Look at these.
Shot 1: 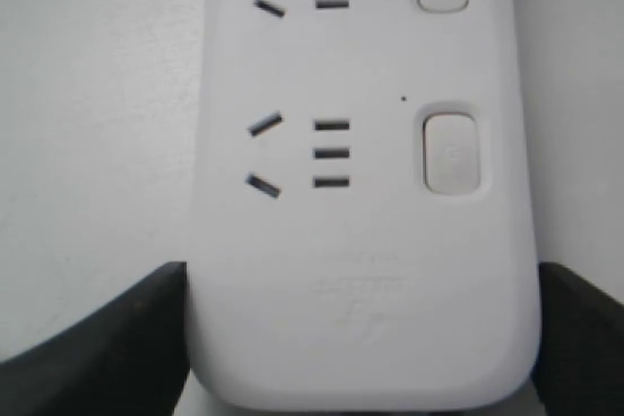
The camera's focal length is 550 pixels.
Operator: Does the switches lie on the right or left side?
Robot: right
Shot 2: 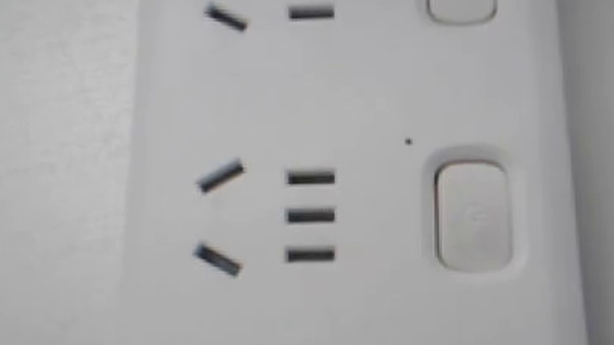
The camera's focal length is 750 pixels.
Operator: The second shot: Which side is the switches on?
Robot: right
